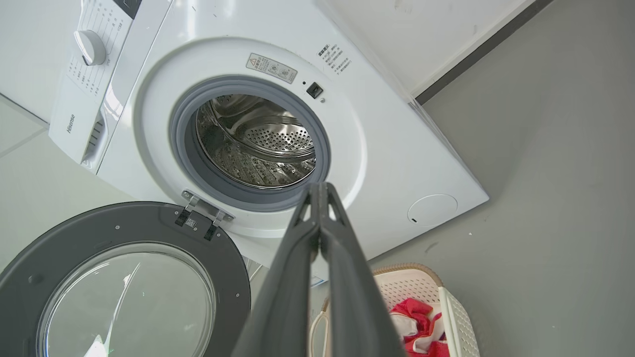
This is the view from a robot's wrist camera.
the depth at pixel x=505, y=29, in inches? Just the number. 32.3
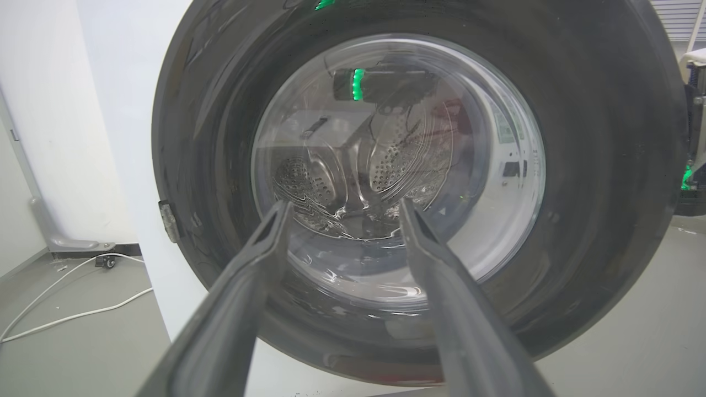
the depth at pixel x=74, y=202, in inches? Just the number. 34.6
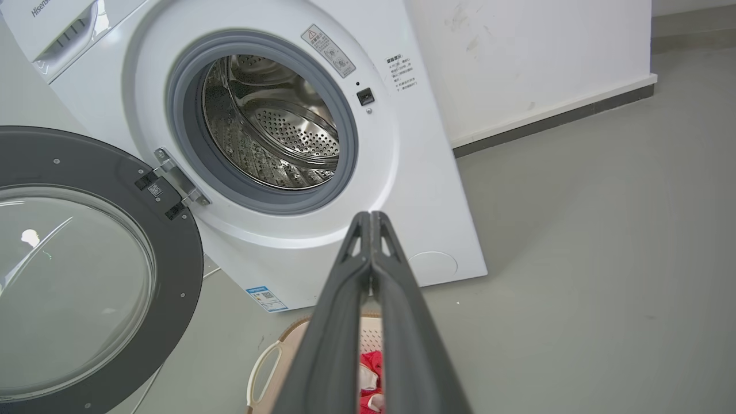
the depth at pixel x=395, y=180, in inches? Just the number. 19.9
